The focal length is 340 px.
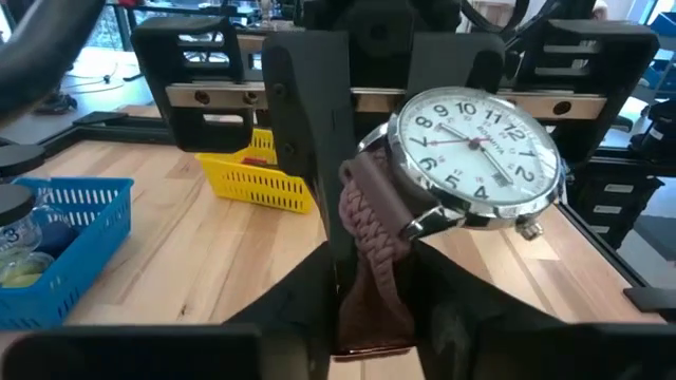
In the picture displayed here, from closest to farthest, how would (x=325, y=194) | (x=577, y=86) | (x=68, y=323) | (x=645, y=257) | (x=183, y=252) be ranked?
(x=325, y=194) < (x=577, y=86) < (x=68, y=323) < (x=183, y=252) < (x=645, y=257)

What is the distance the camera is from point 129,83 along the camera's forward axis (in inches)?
146.49

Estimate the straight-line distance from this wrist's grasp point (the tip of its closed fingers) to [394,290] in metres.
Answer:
0.029

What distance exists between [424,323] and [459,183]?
38 mm

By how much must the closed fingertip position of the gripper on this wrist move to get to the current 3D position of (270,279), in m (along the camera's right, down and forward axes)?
(-0.075, 0.061, 0.209)

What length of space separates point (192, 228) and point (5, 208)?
168 millimetres

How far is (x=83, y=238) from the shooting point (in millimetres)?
274

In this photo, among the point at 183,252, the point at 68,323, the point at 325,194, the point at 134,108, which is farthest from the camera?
the point at 134,108

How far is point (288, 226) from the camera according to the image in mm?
391

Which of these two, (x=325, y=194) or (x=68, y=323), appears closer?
(x=325, y=194)

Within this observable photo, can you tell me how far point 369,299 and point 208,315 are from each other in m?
0.240

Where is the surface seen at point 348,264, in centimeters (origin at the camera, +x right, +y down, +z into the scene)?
(0.2, 1.8, 8.5)

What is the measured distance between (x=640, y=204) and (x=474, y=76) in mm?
668

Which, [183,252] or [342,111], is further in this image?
[183,252]

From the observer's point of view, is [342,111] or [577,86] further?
[577,86]

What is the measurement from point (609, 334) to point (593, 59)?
134 millimetres

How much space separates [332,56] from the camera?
11.0cm

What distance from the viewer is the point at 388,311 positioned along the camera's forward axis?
0.084 meters

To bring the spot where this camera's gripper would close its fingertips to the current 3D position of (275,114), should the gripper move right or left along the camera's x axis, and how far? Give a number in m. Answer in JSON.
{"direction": "left", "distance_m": 0.034}

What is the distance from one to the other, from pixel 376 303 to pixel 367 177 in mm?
31

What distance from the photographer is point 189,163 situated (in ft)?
1.663

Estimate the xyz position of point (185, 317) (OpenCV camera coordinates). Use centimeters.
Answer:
(-12.6, 10.1, 27.6)

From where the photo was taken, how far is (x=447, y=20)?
12.9cm

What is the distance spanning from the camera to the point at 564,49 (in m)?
0.125

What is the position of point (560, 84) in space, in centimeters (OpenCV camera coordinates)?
(8.7, -4.3, 13.4)

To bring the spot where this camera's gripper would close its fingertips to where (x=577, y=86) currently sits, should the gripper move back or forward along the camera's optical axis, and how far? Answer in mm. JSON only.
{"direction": "forward", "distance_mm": 23}

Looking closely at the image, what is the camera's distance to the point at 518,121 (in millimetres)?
80
